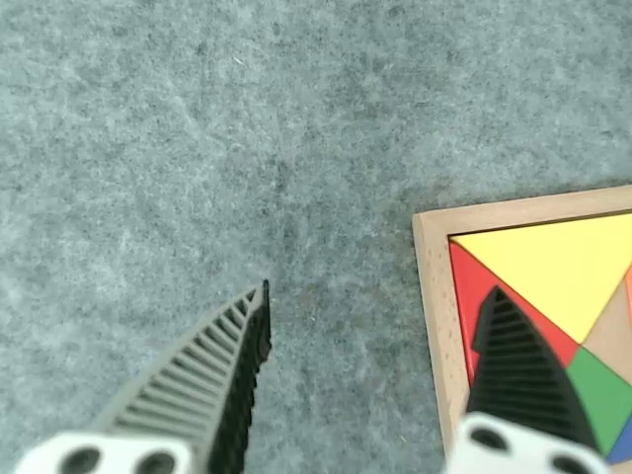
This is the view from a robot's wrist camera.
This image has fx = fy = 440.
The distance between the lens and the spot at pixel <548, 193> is 0.190 m.
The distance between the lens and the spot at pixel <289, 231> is 0.167 m.
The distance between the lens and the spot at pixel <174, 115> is 0.161 m.
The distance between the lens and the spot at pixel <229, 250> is 0.162 m.
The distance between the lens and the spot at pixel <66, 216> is 0.152 m.
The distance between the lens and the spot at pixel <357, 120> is 0.175 m.
